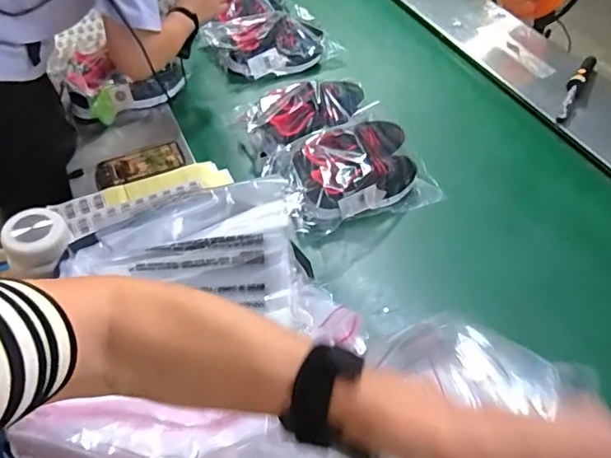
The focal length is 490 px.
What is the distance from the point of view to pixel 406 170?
95.8 cm

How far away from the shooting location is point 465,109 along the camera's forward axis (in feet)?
3.818

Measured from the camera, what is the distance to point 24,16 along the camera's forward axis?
2.655ft

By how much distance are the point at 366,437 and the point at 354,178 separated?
26.23 inches

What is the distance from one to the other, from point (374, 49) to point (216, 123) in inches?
19.11

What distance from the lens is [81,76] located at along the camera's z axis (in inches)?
42.83

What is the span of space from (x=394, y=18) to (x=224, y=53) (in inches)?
19.73

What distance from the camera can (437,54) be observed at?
1.260m

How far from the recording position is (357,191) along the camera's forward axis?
3.019ft

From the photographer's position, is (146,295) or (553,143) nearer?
(146,295)

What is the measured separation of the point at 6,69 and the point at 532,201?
1048mm

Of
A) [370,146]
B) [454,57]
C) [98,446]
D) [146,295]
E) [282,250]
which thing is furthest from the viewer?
[454,57]

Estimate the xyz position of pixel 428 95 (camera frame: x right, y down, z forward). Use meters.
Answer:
(0.297, -0.321, 1.194)

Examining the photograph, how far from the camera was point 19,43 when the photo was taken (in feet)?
2.767

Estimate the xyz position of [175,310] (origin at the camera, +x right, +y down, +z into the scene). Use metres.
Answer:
(-0.079, 0.050, 0.300)

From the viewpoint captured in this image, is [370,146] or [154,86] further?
[154,86]

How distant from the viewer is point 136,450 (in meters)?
0.493

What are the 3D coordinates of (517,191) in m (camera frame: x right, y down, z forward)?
(0.472, -0.083, 1.100)

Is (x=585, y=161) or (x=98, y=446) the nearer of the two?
(x=98, y=446)

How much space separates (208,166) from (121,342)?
0.711 m

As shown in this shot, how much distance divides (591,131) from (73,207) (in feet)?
3.527

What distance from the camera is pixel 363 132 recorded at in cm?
98.4

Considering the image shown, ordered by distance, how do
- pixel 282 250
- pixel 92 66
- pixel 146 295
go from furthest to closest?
pixel 92 66 > pixel 282 250 > pixel 146 295
